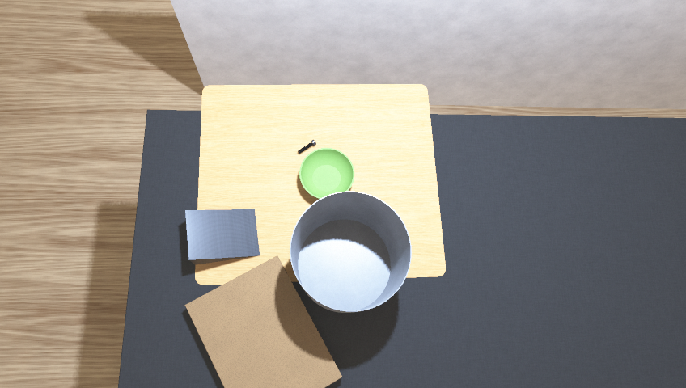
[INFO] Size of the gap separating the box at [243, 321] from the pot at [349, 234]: 1.3 centimetres
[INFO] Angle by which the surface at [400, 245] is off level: 87°
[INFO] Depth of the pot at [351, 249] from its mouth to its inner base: 15.8 centimetres
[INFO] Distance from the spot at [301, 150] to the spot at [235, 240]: 22.8 centimetres
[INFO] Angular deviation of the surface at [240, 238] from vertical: 66°
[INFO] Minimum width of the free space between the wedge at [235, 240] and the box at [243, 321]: 2.1 centimetres
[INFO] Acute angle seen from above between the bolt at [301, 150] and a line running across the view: 36°
